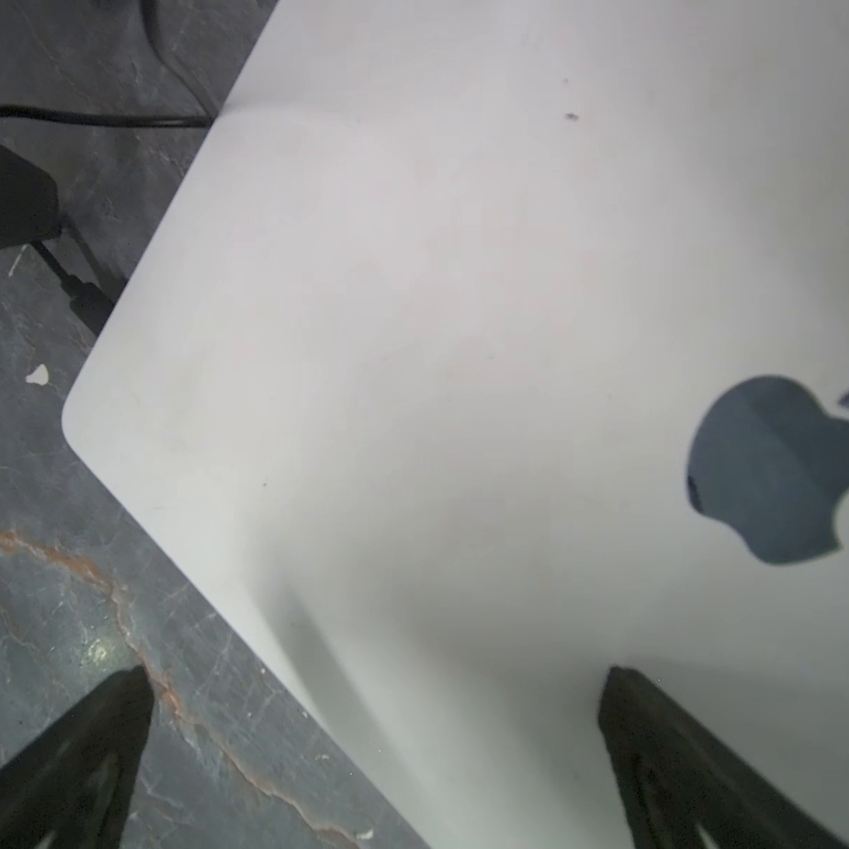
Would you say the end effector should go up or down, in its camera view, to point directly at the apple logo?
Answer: Looks like up.
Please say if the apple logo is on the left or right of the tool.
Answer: Easy: right.
